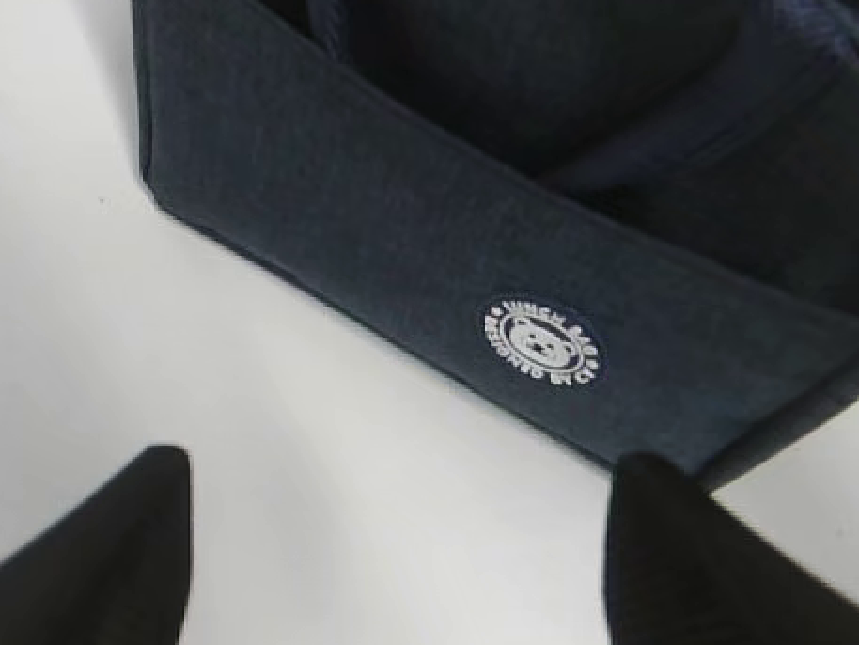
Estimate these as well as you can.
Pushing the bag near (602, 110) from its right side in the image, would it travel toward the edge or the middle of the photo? the middle
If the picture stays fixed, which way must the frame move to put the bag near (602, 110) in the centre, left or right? right
